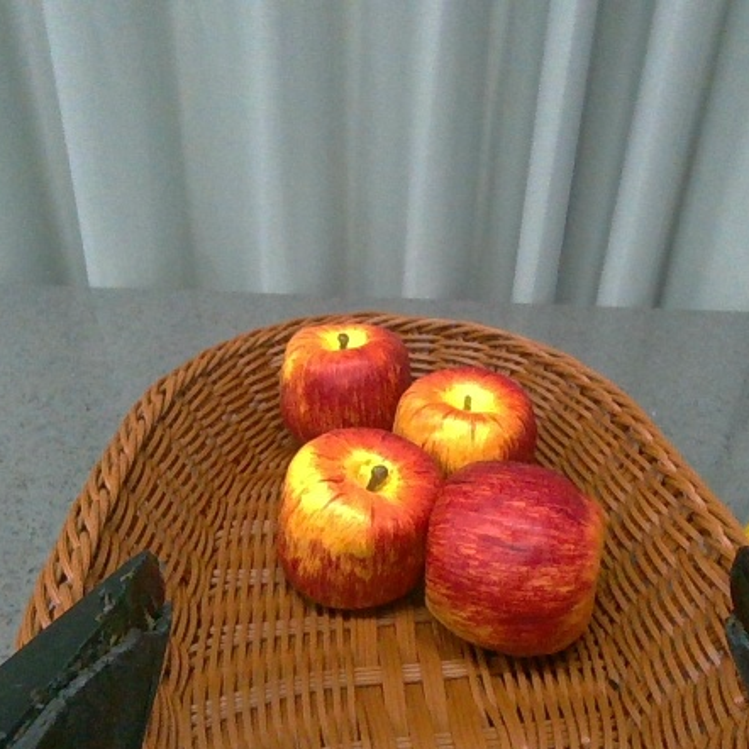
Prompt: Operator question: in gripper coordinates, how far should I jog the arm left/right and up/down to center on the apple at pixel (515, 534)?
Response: Right by 3.7 centimetres; down by 8.0 centimetres

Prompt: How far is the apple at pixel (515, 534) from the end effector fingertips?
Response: Approx. 13.1 centimetres

